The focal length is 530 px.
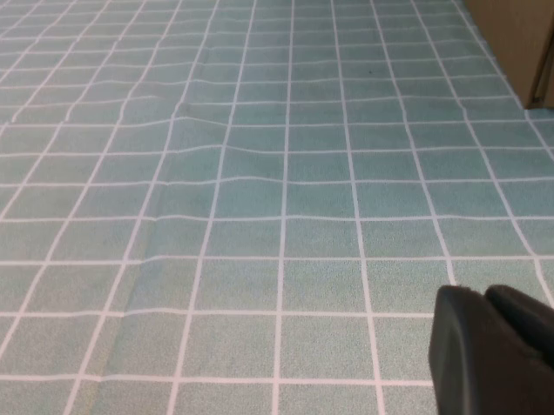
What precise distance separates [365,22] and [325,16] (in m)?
0.049

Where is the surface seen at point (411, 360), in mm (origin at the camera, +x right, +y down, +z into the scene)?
(65, 75, 257)

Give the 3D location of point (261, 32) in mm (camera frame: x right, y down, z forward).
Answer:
(-17, -191, 581)

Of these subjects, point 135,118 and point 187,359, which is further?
point 135,118

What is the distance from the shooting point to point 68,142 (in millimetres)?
421

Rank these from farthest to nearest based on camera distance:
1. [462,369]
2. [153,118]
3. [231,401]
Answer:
[153,118], [231,401], [462,369]

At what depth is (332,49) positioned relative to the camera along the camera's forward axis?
0.542m

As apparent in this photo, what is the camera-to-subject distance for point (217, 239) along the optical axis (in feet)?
1.073

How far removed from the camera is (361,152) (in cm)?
39.6

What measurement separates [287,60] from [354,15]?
0.138m

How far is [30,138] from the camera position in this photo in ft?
1.405

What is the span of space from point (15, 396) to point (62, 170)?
7.37 inches

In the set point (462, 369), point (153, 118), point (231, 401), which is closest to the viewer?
point (462, 369)

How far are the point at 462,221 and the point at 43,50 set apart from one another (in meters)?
0.465

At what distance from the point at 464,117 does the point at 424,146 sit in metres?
0.056

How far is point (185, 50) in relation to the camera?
551 millimetres

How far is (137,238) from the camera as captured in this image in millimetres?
330

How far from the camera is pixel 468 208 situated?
0.344m

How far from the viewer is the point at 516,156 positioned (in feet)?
1.267

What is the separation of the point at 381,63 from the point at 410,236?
24.3 centimetres

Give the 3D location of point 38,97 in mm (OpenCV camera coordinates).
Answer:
(-216, -101, 483)

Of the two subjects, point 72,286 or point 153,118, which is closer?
point 72,286

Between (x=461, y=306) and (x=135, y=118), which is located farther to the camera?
(x=135, y=118)
